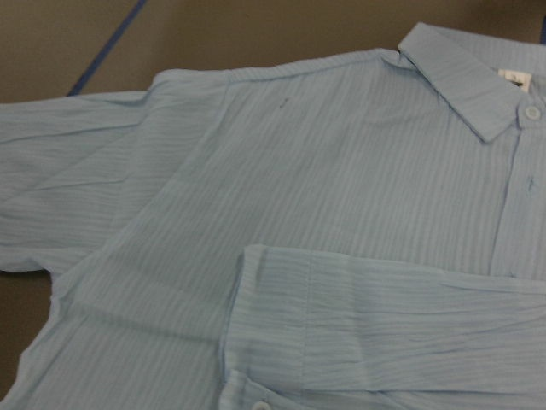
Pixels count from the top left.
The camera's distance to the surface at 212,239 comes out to 28.5 centimetres.
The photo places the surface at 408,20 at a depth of 37.6 centimetres.
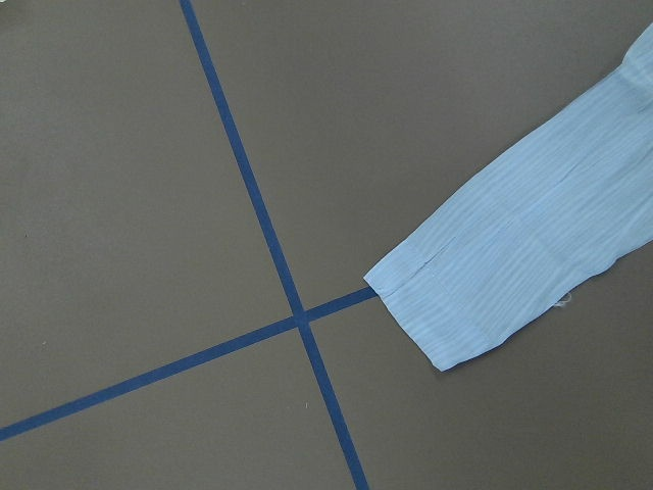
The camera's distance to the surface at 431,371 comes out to 38.6 centimetres.
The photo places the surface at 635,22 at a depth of 41.5 centimetres.
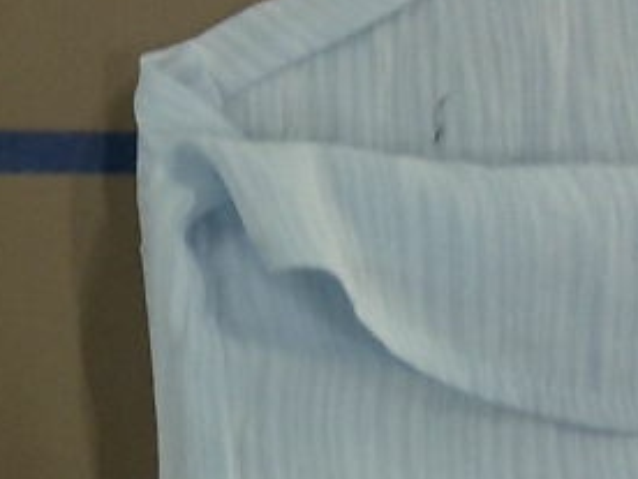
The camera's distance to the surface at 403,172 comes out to 24.3 centimetres.
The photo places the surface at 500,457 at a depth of 24.2 centimetres.
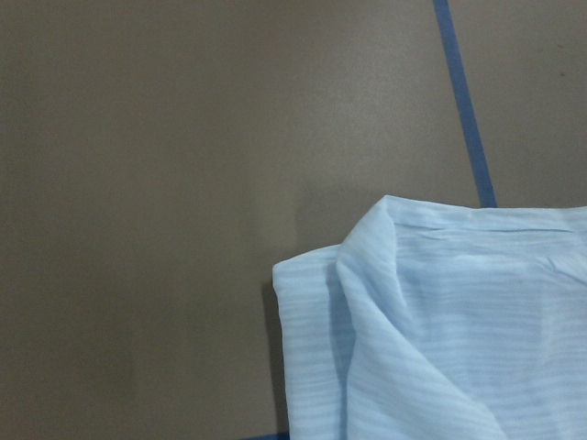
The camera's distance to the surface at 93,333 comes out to 19.1 centimetres.
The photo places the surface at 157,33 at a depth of 22.8 centimetres.
